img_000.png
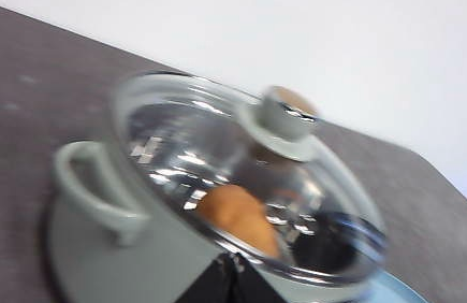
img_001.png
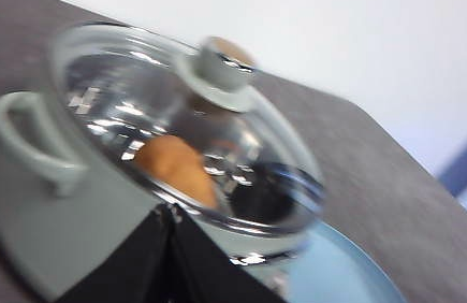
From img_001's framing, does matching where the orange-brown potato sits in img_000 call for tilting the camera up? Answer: yes
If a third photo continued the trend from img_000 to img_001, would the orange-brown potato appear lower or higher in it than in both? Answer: higher
